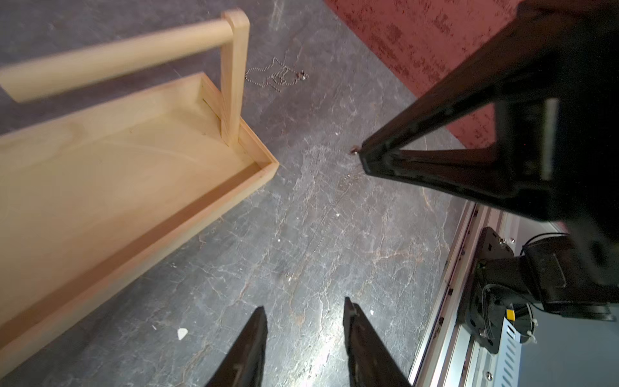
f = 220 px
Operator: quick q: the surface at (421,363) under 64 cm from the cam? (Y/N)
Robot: Y
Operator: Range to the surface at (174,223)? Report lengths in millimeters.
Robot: It's about 234 mm away.
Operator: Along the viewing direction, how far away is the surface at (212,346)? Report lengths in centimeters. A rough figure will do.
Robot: It's about 21 cm away.
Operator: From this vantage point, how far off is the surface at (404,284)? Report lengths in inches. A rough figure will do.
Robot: That's 12 in.
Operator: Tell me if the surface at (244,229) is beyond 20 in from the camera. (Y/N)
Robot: N
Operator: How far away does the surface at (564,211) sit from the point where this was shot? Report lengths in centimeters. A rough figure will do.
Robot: About 8 cm.
